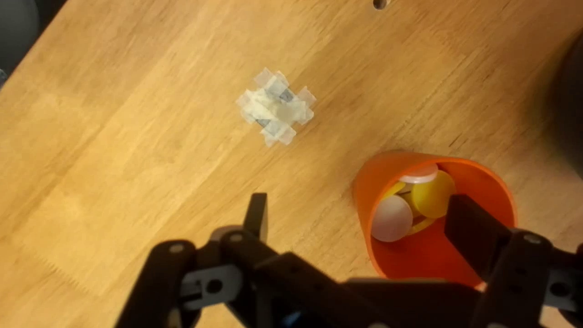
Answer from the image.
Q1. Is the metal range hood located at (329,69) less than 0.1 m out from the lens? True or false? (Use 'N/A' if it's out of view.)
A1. N/A

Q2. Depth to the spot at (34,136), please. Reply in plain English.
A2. The spot at (34,136) sits about 0.239 m away.

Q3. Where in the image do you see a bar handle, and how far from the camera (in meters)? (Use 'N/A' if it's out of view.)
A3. N/A

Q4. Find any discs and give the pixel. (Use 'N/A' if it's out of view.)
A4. (430,197)

